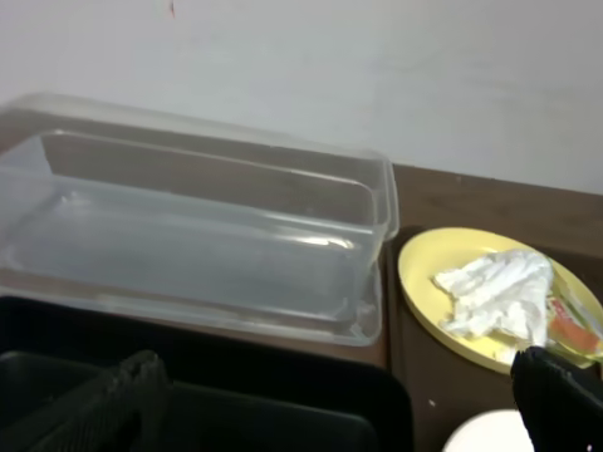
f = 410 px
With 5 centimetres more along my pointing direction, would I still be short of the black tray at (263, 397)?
Yep.
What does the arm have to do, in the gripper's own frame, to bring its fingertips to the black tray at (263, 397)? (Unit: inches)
Left 1.8 inches, down 5.5 inches, forward 4.5 inches.
